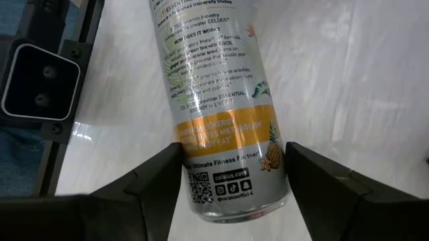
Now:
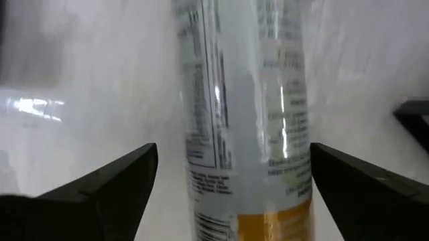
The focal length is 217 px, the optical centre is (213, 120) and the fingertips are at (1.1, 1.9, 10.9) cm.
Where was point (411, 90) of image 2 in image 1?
out of view
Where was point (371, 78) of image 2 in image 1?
[406, 113]
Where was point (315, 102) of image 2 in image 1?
[341, 137]
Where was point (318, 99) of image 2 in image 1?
[345, 132]
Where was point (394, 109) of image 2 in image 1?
[428, 156]
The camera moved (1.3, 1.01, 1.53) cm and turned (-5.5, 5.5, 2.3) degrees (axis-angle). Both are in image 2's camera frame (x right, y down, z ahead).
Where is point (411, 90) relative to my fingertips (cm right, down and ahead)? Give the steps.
Same point in image 1: out of view, so can't triangulate
Depth by eye ≈ 13.9 cm
Right of the camera ≈ 13.0 cm
Down from the camera ≈ -1.9 cm
From the fingertips = (right, down, depth) - fingertips = (13.0, -1.9, 13.9) - (1.1, 1.9, 10.9) = (11.9, -3.8, 3.0) cm
Between the fingers? no
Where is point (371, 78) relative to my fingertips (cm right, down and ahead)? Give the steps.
Same point in image 1: (406, 113)
Lens distortion: small
With the camera's turn undone = (406, 113) rotated by (5.5, -5.5, -2.3) degrees = (372, 86)
Parallax in y = 86 - 78 = 8 px, too small to triangulate
Depth by eye ≈ 13.9 cm
Right of the camera ≈ 10.3 cm
Down from the camera ≈ -2.7 cm
From the fingertips = (right, down, depth) - fingertips = (10.3, -2.7, 13.9) - (1.1, 1.9, 10.9) = (9.2, -4.6, 3.0) cm
Between the fingers? no
